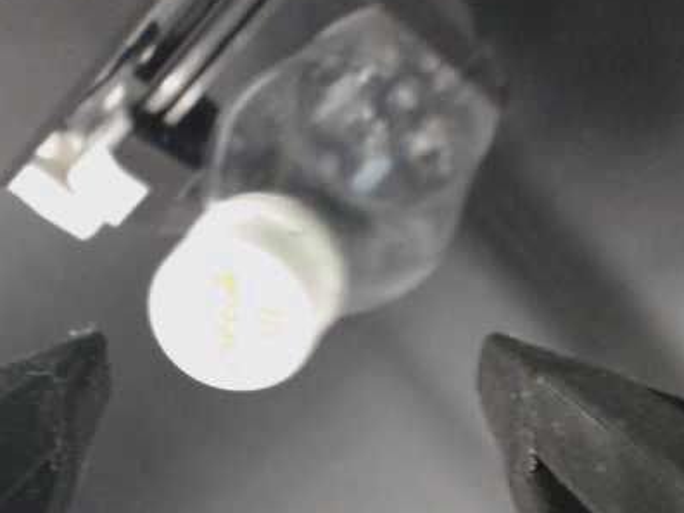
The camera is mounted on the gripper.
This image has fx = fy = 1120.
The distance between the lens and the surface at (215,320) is 20.3 cm.
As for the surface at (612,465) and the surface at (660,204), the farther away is the surface at (660,204).
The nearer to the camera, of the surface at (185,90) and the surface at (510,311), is the surface at (185,90).
